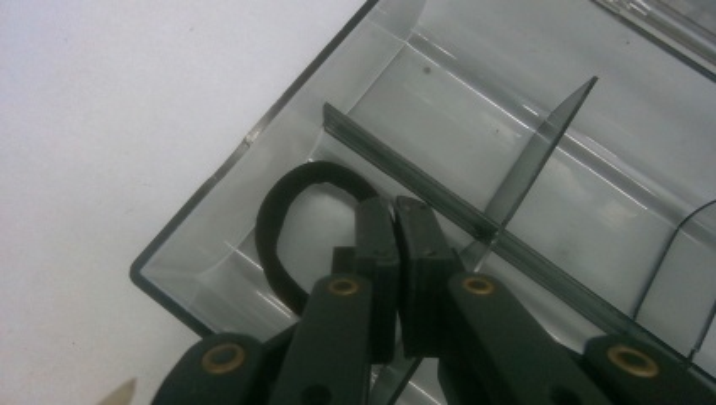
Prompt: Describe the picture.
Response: A dark gripper reaches into a clear plastic divided box on a white surface, with its tips at a black ring in one compartment.

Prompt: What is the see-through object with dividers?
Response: It is a clear plastic compartment box.

Prompt: Please compare pixel 662,36 and pixel 232,380 and say which is nearer to the camera. Format: JSON
Response: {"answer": "pixel 232,380"}

Prompt: What's the range from the camera to pixel 328,270? Measure in centimeters. Roughly is fine. Format: JSON
Response: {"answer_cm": 12}

Prompt: Range to the organizer box at 210,191? Measure in centimeters. Roughly is fine. Format: JSON
Response: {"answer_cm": 8}

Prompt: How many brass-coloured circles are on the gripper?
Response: There are four brass-coloured circles on the gripper.

Prompt: From this vantage point, how far off is pixel 164,196? Measure in centimeters. Roughly is fine. Format: JSON
Response: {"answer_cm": 12}

